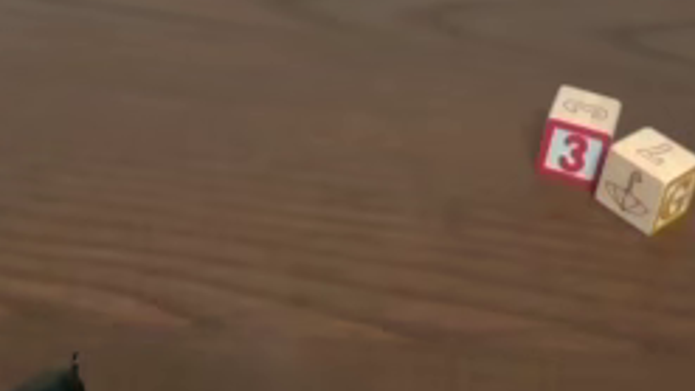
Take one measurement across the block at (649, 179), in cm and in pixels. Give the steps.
Real size ≈ 3.8 cm
Edge pixels: (625, 218), (673, 141)
Size in the image = √((673 - 625)² + (218 - 141)²) = 91 px
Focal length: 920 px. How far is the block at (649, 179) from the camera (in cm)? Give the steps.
Depth = focal length × real size / size in the image = 920 × 3.8 / 91 = 38.4 cm
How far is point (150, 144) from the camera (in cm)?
39.6
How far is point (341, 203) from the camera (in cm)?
37.9
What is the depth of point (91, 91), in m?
0.423
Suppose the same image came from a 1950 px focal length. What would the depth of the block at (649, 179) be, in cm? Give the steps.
Depth = focal length × real size / size in the image = 1950 × 3.8 / 91 = 81.4 cm
